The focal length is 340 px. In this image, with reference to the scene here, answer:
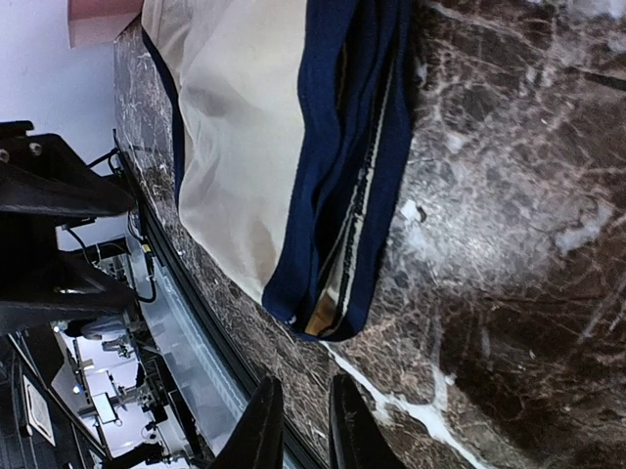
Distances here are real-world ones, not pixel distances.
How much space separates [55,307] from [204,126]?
0.11 metres

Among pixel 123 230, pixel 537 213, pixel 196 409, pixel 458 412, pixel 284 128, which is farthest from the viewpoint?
pixel 123 230

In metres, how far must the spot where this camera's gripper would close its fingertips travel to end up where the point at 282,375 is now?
0.11

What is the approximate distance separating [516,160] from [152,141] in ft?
1.12

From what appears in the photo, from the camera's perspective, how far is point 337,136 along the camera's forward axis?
8.8cm

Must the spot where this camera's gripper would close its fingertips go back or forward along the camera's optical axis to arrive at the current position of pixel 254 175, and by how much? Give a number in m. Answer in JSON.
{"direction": "forward", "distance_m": 0.044}

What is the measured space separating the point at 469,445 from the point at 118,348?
3.76 metres

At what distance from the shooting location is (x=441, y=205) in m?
0.08

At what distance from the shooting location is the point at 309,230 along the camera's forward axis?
105 mm

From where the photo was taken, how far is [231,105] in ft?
0.44

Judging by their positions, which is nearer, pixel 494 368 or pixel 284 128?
pixel 494 368

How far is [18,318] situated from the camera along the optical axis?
0.346 feet

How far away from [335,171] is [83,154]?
2.361 ft

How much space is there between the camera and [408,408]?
0.11 m

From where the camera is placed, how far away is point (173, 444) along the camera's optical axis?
0.81m

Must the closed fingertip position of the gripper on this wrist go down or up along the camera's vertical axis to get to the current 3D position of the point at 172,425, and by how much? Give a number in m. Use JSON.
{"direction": "down", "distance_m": 0.527}

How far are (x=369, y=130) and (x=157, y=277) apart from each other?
432 millimetres

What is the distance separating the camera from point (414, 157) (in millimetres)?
87

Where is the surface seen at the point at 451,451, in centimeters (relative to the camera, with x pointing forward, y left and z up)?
(9.6, -5.3, -7.9)

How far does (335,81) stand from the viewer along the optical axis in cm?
7.8

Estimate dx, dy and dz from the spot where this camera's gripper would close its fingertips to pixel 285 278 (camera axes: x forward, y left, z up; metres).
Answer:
(0.025, 0.007, 0.036)

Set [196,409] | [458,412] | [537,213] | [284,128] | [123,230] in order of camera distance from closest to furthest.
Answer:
[537,213]
[458,412]
[284,128]
[196,409]
[123,230]

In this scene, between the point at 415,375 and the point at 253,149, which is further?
the point at 253,149

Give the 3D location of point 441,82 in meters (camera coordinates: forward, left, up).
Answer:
(0.074, -0.035, 0.038)

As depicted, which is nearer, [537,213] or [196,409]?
[537,213]

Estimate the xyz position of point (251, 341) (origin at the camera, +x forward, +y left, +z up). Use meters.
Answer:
(0.218, 0.035, -0.073)

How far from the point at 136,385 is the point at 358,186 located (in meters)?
3.60
